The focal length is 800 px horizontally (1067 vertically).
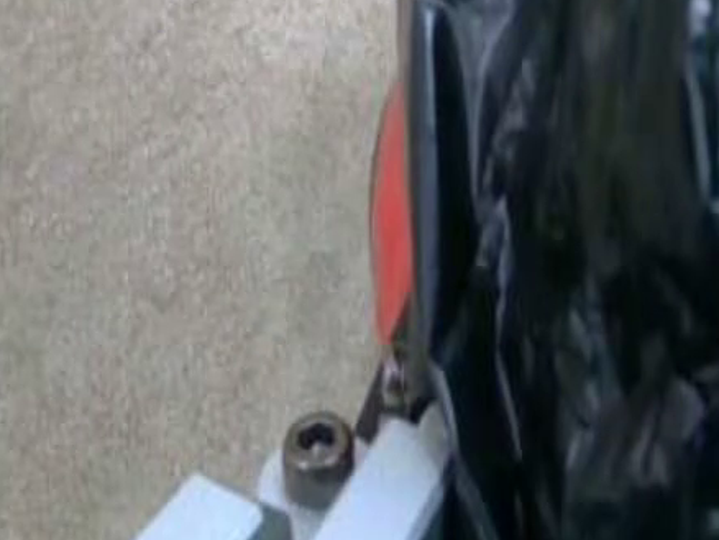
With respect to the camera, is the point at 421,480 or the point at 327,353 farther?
the point at 327,353

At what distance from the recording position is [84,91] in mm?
360

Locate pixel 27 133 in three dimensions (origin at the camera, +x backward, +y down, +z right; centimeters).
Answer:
(-34.6, -4.4, -13.9)

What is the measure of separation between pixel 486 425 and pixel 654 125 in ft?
0.11

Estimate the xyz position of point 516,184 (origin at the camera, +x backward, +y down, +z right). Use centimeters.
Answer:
(-9.3, -0.8, 1.8)

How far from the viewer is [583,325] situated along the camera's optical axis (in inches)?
3.49

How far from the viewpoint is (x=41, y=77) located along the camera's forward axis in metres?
0.35

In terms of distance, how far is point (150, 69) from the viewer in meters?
0.38

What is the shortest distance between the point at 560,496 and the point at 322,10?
35.7cm

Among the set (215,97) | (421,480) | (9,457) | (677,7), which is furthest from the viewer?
(215,97)

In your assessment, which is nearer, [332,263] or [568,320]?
[568,320]

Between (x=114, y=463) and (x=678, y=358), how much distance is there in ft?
0.99

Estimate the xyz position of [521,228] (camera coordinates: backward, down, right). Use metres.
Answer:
(-0.092, -0.004, 0.019)

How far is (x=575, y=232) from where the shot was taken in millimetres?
88

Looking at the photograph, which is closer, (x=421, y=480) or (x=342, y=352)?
(x=421, y=480)

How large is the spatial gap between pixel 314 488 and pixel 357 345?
29.4cm

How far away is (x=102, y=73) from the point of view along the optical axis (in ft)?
1.20

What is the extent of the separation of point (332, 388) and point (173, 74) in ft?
0.45

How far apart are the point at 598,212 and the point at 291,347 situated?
1.030 ft

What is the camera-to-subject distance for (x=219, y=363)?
14.78 inches

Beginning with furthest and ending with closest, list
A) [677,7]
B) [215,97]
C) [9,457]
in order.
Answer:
[215,97], [9,457], [677,7]

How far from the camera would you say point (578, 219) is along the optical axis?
3.44 inches

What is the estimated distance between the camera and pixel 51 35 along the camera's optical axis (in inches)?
14.05
